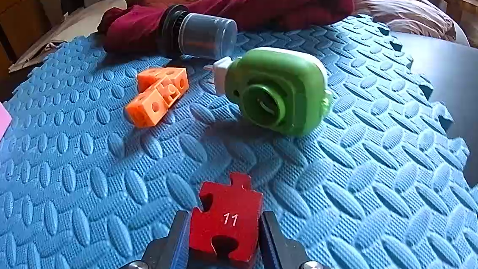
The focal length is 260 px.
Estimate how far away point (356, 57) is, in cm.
23.3
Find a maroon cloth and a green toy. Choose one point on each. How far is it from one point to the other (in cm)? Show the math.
Maroon cloth: pixel (297, 0), depth ≈ 24.6 cm
Green toy: pixel (278, 88), depth ≈ 14.1 cm
Offset in the image plane ≈ 13.9 cm
Depth offset = 24.6 - 14.1 = 10.5 cm
Straight-line distance = sqrt(offset in the image plane^2 + depth offset^2) = sqrt(13.9^2 + 10.5^2) = 17.4 cm
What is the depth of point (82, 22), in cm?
55.0
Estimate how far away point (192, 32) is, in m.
0.222
